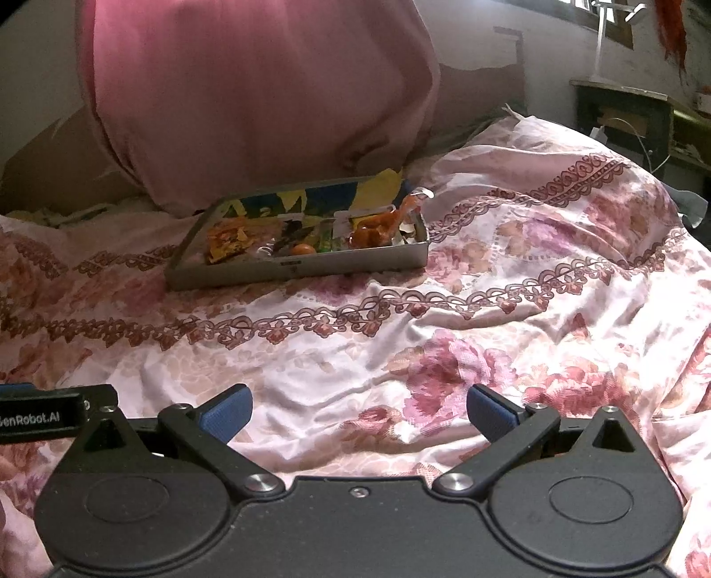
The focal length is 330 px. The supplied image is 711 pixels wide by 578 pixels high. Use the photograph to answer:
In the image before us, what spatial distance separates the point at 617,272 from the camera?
32.6cm

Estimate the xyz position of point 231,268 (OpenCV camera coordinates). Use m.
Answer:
(-0.160, -0.048, 0.394)

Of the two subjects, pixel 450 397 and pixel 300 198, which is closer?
pixel 450 397

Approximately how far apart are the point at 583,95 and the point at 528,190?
2.275 ft

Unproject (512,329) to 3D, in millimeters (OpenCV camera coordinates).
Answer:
(155, 23, 312)

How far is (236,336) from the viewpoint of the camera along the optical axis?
337mm

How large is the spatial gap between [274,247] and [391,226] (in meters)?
0.150

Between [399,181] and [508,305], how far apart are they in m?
0.316

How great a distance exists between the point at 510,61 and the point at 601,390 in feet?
3.064

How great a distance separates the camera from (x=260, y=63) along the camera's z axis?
559 mm

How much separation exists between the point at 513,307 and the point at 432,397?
14.1 centimetres

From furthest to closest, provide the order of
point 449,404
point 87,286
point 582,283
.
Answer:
1. point 87,286
2. point 582,283
3. point 449,404

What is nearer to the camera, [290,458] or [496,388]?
[290,458]

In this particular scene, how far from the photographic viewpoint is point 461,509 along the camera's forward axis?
0.049 metres

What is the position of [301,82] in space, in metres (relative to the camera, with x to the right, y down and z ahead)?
(-0.123, -0.479, 0.588)

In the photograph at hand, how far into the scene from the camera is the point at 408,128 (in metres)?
0.615

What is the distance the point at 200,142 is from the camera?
65.9 cm

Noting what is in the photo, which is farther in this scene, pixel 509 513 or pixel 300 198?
pixel 300 198

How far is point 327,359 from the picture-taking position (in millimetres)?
300

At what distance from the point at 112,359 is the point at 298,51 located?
0.663 metres

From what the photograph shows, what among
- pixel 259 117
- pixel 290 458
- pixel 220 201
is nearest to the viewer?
pixel 290 458

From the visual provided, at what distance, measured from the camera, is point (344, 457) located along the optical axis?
0.225 metres

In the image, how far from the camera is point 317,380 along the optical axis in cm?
28.4
